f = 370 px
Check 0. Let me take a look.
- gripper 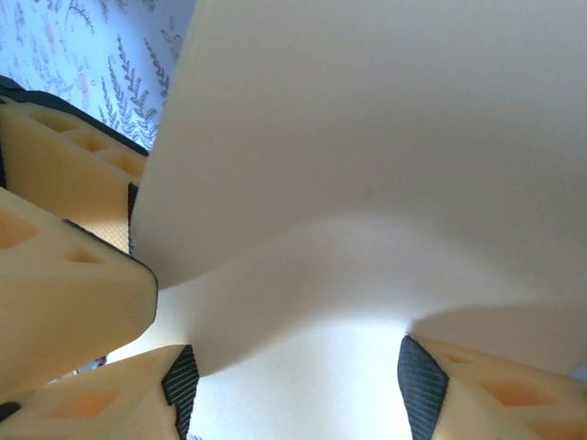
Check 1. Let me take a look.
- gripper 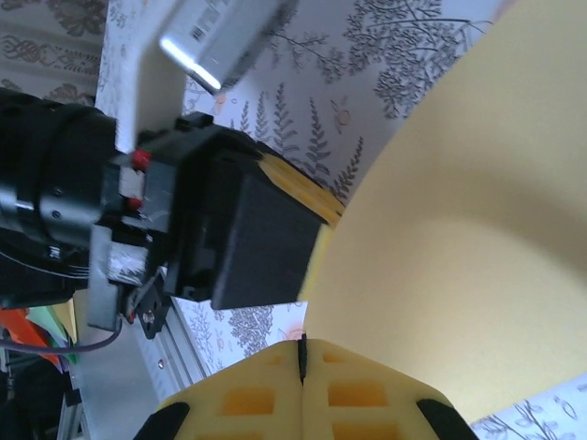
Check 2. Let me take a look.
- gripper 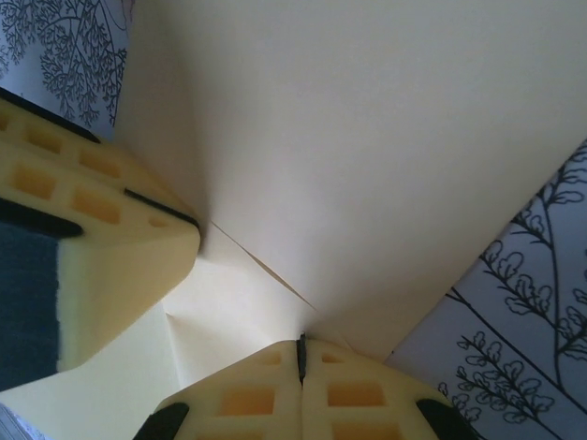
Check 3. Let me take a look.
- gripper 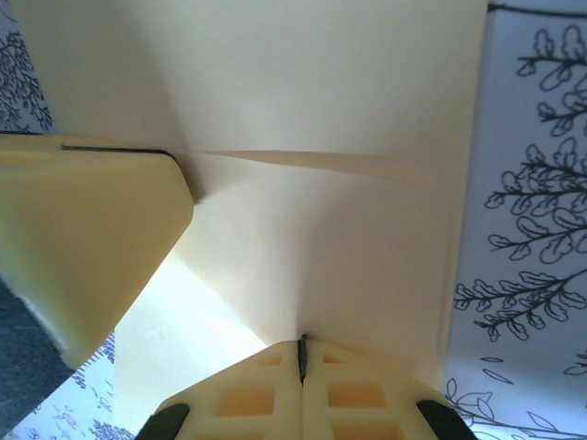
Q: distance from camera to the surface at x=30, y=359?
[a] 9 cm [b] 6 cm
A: [b] 6 cm
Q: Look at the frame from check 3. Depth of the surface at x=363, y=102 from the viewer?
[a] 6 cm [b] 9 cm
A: [a] 6 cm
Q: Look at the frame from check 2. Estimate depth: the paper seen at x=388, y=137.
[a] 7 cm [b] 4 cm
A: [a] 7 cm
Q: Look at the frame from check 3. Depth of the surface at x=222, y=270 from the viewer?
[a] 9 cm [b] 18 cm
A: [a] 9 cm
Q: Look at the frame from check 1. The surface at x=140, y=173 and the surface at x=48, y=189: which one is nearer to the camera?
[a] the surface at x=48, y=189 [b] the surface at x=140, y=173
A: [b] the surface at x=140, y=173
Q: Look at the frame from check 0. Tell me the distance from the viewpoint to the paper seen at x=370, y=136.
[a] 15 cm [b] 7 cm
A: [b] 7 cm
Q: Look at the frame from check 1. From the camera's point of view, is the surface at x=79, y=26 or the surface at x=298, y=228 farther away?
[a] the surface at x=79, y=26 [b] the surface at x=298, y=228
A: [a] the surface at x=79, y=26
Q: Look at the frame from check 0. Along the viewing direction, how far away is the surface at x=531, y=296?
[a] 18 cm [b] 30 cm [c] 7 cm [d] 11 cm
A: [c] 7 cm
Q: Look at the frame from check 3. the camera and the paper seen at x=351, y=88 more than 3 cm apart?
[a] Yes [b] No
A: [a] Yes
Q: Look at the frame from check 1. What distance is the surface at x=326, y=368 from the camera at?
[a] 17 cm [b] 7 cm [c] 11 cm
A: [b] 7 cm
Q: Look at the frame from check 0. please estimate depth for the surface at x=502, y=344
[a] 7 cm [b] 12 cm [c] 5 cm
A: [a] 7 cm
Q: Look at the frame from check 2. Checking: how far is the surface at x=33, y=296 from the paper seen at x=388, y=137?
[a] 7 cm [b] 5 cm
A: [a] 7 cm
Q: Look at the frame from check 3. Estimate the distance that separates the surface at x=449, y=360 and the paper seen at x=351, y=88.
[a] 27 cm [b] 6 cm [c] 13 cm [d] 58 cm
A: [b] 6 cm
